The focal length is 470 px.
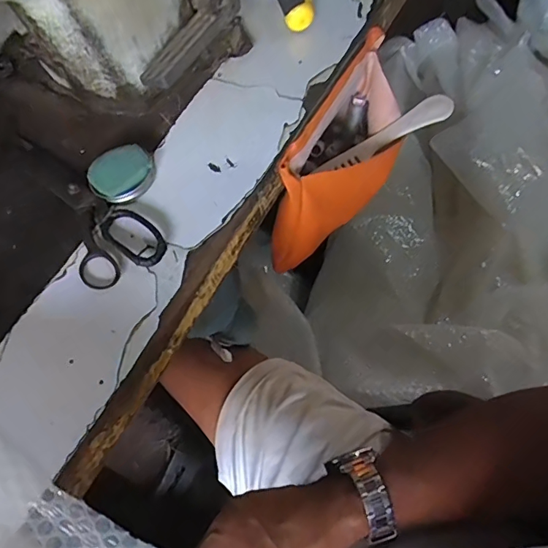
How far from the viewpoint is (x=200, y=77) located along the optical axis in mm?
448

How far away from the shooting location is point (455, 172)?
2.973 feet

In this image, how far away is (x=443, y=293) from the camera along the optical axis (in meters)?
0.936

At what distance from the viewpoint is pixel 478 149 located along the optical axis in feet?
2.789

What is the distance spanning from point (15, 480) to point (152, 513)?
812 mm

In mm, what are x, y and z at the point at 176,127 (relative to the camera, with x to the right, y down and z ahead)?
(-88, -132, 421)

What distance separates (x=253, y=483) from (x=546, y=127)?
2.886ft

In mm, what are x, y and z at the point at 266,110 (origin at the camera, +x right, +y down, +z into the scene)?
(-7, -150, 426)

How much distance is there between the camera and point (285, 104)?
1.407 ft

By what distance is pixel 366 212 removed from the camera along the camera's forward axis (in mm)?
967

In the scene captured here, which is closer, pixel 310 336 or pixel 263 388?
pixel 263 388

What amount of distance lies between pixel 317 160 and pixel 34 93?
300 mm

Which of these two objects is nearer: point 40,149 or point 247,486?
point 40,149

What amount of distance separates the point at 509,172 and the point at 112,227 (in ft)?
2.481

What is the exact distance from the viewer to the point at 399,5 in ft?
1.715

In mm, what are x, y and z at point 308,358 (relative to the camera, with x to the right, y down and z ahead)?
(58, 144, 797)

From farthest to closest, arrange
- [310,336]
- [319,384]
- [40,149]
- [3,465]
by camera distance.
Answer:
[310,336]
[319,384]
[40,149]
[3,465]

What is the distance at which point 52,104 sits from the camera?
44.3 cm

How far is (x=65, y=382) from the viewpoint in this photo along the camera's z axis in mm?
334

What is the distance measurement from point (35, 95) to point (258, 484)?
44.9cm

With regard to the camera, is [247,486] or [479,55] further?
[479,55]

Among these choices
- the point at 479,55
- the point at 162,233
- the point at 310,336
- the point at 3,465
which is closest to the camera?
the point at 3,465

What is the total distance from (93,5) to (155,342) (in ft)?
0.813
